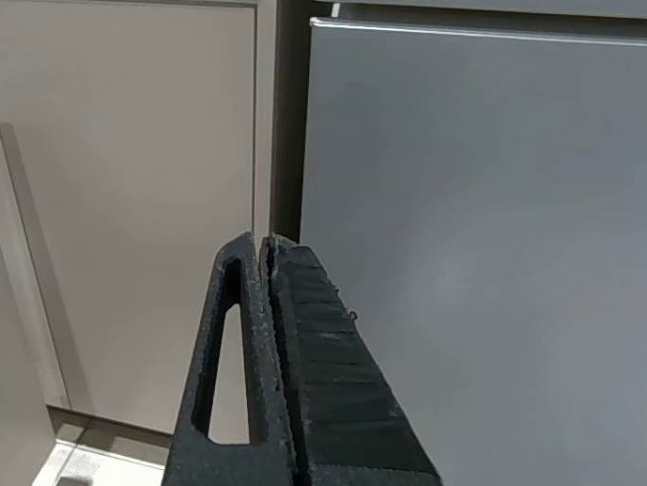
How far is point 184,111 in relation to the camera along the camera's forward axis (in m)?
0.61

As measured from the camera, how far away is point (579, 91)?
1.508ft

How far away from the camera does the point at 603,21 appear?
1.459 feet

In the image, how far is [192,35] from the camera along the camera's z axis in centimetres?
57.2

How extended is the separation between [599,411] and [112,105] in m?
0.57

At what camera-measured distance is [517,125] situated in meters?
0.48

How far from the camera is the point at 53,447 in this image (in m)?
0.88

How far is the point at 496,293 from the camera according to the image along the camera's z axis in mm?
571

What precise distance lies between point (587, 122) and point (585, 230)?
9.2 cm

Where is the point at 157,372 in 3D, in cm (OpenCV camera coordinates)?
(-23.9, 18.4, 83.4)

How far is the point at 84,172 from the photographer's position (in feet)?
2.21

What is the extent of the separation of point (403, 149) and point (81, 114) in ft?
1.16

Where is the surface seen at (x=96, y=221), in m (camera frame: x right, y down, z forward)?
(-0.278, -0.028, 0.708)

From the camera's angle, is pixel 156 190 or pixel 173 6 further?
pixel 156 190

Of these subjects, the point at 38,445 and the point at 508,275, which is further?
the point at 38,445

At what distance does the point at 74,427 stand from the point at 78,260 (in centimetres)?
40.9

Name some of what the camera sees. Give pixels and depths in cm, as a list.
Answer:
- fridge (552,268): 54.6 cm

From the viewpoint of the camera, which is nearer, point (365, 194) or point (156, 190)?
point (365, 194)
